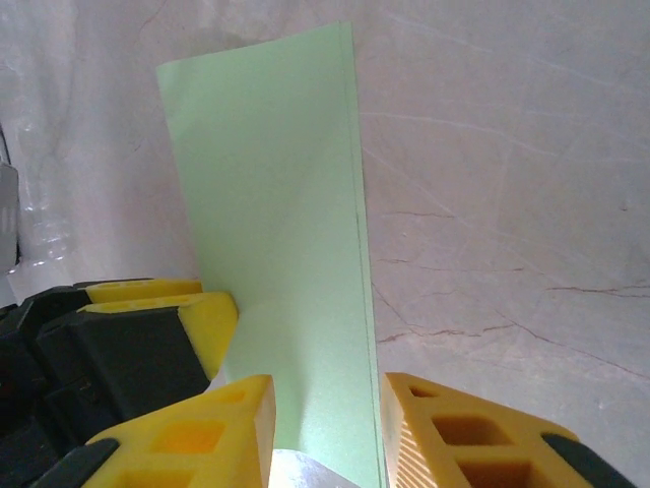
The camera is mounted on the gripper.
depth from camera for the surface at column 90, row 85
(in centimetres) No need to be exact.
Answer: 24 centimetres
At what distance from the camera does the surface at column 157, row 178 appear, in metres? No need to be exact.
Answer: 0.22 metres
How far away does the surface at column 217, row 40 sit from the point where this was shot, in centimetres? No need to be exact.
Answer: 16 centimetres
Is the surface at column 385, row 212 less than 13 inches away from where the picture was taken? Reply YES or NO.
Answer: YES
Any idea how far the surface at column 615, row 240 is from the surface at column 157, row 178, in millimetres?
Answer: 209 millimetres
